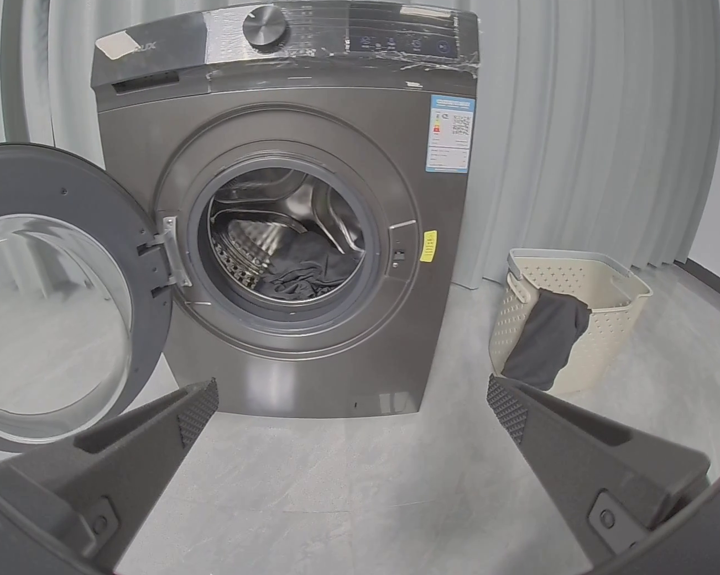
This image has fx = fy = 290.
Question: Estimate the distance that separates the surface at (526, 57) and the surface at (576, 42).
a) 137 millimetres
b) 264 millimetres
Answer: b

Question: Which of these is closer to the viewer: the surface at (298, 149) or the surface at (526, 57)?
a) the surface at (298, 149)
b) the surface at (526, 57)
Answer: a

Question: The surface at (576, 42) closer than 300 millimetres to the lens?
a) No
b) Yes
Answer: a

